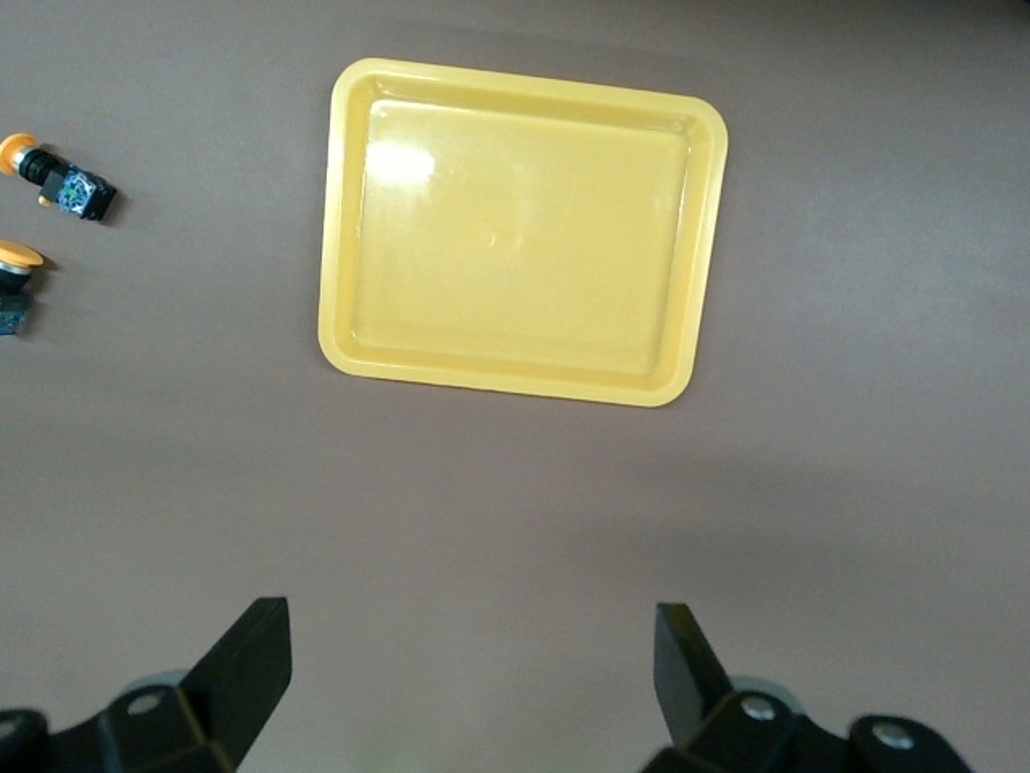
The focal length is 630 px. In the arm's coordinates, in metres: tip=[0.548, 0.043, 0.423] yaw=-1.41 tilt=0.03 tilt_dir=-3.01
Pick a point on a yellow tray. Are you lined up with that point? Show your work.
Yellow tray: pixel (520, 224)
Spot straight below the gripper: (503, 389)
Error right in the picture ≈ 0.018 m
Error up in the picture ≈ 0.146 m
Picture right, in the arm's axes = (cos(yaw), sin(yaw)) = (cos(-1.41), sin(-1.41)) = (0.160, -0.987)
Picture up, in the arm's axes = (-sin(yaw), cos(yaw)) = (0.987, 0.160)
Move = error right · picture right + error up · picture up = 0.018 · (0.160, -0.987) + 0.146 · (0.987, 0.160) = (0.147, 0.006) m
Goal = tip + move = (0.548, 0.043) + (0.147, 0.006) = (0.695, 0.049) m
Length of the move = √(0.147² + 0.006²) = 0.147 m
Lined up (within 0.02 m)? 0.147 ≥ 0.02, so no
